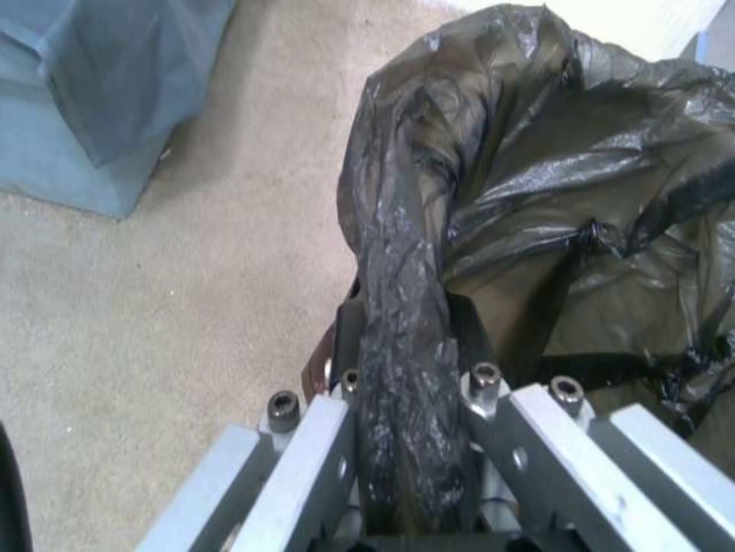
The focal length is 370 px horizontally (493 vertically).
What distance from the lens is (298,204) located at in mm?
627

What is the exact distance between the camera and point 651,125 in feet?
0.578

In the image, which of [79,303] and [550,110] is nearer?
[550,110]

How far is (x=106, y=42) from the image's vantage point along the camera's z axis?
0.380 metres

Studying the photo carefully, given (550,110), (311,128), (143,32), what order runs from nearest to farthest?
(550,110) < (143,32) < (311,128)

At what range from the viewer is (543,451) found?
0.076 m

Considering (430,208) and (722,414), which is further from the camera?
(722,414)

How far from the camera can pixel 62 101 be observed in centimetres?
35.7

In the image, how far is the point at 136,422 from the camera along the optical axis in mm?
439

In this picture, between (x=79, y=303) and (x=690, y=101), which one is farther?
(x=79, y=303)

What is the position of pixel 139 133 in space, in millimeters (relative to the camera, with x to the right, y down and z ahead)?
(-282, -137, 466)

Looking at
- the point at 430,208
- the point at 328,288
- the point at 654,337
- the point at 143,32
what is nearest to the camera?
the point at 430,208

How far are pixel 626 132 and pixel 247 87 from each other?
0.677 meters

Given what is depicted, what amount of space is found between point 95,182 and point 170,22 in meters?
0.190

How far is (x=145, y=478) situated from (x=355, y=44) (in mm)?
748

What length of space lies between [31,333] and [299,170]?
405 millimetres

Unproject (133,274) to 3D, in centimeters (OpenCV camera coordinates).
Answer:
(-31.8, -0.4, 51.3)

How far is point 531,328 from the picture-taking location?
0.201 m

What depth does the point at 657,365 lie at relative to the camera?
20.1cm

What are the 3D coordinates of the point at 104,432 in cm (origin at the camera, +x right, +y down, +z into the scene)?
(-29.9, 13.3, 42.7)

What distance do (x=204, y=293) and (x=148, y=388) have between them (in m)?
0.116

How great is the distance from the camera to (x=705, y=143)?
0.564ft

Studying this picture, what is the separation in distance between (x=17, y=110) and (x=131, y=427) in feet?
0.915
